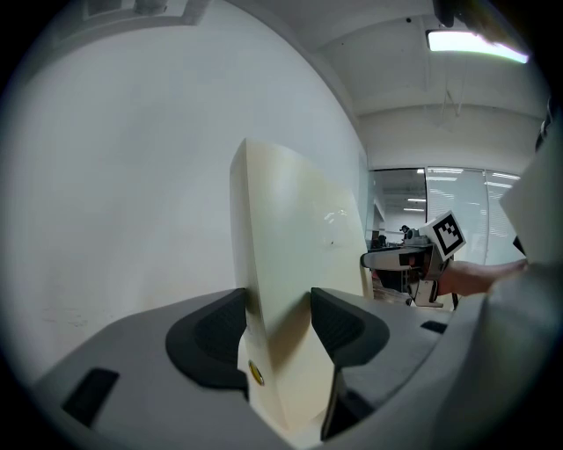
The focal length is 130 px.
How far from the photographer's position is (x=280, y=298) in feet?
0.315

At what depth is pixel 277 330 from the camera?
0.285 ft

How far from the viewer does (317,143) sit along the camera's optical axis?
0.748 m

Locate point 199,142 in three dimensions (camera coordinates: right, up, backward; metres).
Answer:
(-0.243, 0.242, -0.318)

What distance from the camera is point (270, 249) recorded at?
102 mm

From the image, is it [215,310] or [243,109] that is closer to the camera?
[215,310]

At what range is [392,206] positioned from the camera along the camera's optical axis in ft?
11.157

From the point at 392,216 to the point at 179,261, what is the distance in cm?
486.1

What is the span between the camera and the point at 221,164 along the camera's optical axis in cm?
37.7

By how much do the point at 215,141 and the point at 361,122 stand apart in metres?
2.942

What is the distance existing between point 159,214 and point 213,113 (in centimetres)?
35.0

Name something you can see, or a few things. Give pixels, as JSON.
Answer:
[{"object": "folder", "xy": [300, 263]}]

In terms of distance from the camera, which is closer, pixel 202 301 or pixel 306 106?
pixel 202 301

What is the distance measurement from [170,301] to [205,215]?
284 millimetres

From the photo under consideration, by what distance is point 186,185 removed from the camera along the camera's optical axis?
31.5cm

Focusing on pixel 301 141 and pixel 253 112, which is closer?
pixel 253 112

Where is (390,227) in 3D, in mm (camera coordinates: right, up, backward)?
(3411, -81, -3514)

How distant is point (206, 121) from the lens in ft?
1.038
